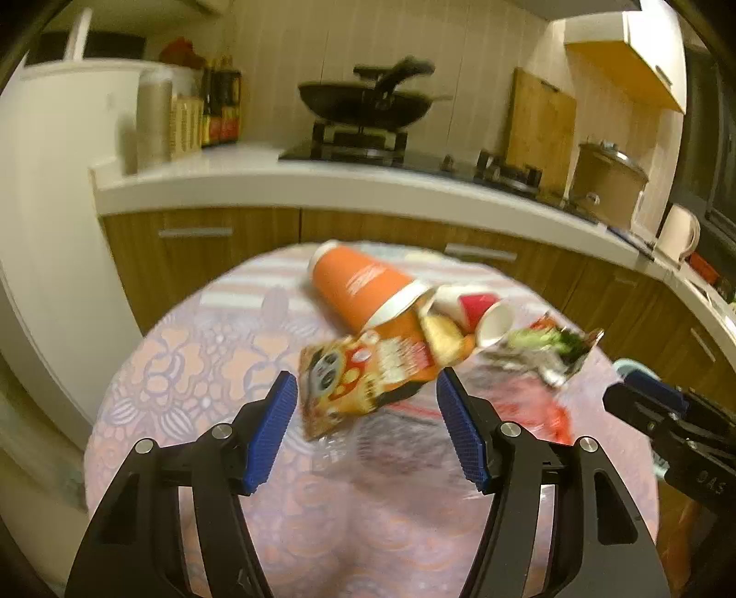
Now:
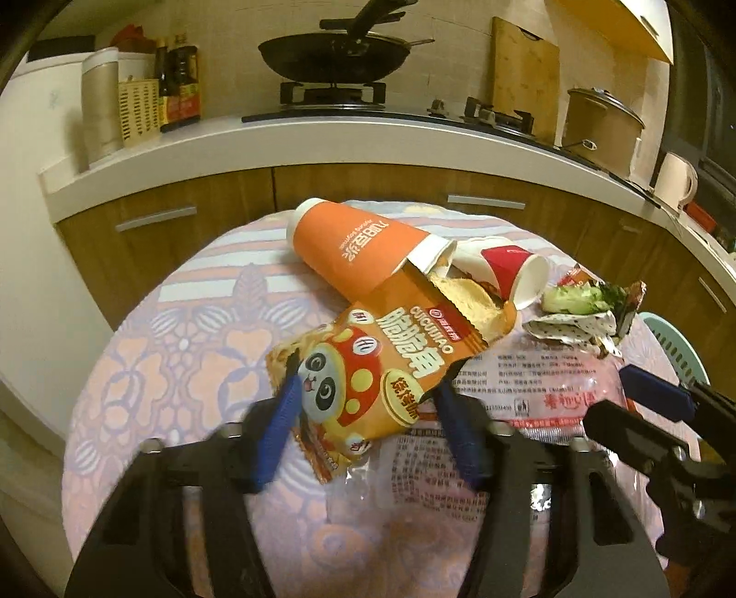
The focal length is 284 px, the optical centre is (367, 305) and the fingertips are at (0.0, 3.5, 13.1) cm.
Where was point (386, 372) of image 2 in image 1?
[366, 374]
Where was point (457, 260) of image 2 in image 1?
[438, 302]
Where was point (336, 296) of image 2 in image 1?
[340, 320]
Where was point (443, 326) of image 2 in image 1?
[421, 354]
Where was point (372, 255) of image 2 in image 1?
[369, 292]
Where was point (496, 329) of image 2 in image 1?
[456, 358]
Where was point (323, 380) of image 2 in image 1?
[330, 371]
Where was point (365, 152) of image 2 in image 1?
[379, 203]
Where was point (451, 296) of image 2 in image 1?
[427, 329]
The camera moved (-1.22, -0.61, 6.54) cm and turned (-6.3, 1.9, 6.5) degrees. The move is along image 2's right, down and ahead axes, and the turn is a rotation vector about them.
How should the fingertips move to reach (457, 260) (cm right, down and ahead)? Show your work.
Same point in image 1: (438, 302)
Lens distortion: small
With the camera's turn undone = (438, 302) rotated by (6.3, -1.9, -6.5) degrees = (426, 263)
Disparity in x = 426 − 457 = -31 px
Pixels from centre = 426 − 367 = 59 px
Depth = (focal length × move right − pixels from centre × move ahead) / disparity = (284 × (-1.22) − 59 × 6.54) / (-31) = (-346.48 − 385.86) / (-31) = -732.34 / (-31) = 23.6 cm
Right of the camera ≈ 7.8 cm
Down from the camera ≈ -3.9 cm
Offset = (right, down, depth) − fingertips = (7.8, -3.9, 23.6) − (0.0, 3.5, 13.1) = (7.8, -7.4, 10.5) cm
Between the fingers? no
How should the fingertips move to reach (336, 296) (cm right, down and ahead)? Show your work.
Same point in image 1: (340, 320)
Lens distortion: small
With the camera's turn undone = (340, 320) rotated by (6.3, -1.9, -6.5) degrees = (331, 292)
Disparity in x = 331 − 336 = -5 px, too small to triangulate
Depth by eye ≈ 21.0 cm
Right of the camera = (x − centre x) × depth / focal length = (336 − 367) × 21.0 / 284 = -2.3 cm
Down from the camera = (y − centre y) × depth / focal length = (296 − 305) × 21.0 / 284 = -0.7 cm
Offset = (right, down, depth) − fingertips = (-2.3, -0.7, 21.0) − (0.0, 3.5, 13.1) = (-2.3, -4.2, 7.9) cm
Between the fingers? no
